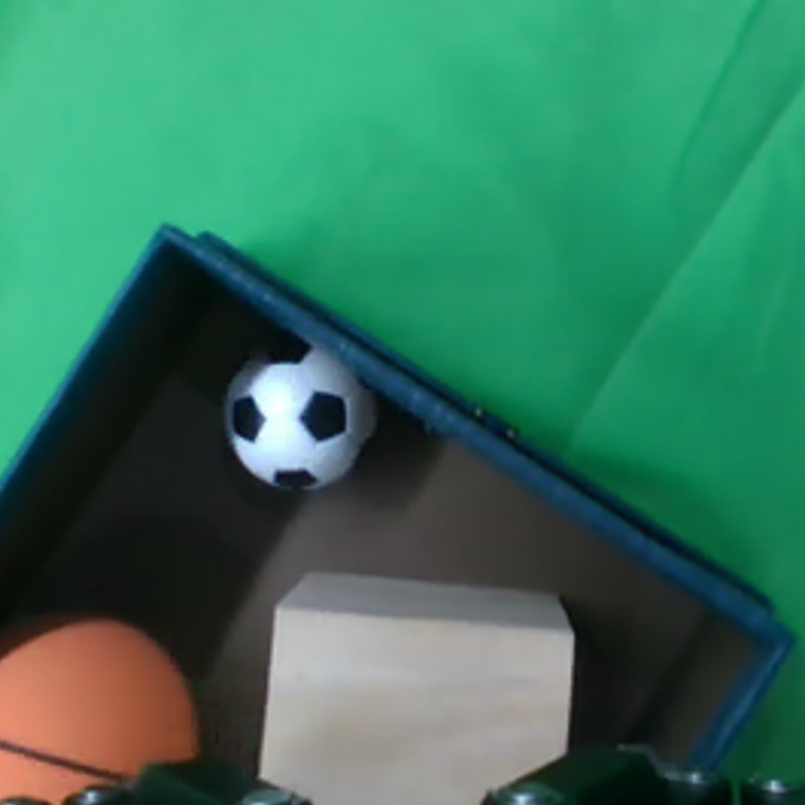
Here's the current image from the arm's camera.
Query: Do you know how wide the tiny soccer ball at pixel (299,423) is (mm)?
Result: About 33 millimetres across.
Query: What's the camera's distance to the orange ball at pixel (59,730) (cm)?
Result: Somewhere near 28.0 centimetres.
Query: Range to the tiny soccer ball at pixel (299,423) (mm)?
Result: 300 millimetres or so.
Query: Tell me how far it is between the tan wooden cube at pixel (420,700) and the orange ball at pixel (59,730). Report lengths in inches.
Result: The distance is about 2.9 inches.
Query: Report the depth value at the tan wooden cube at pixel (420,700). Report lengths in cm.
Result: Estimated at 26.9 centimetres.
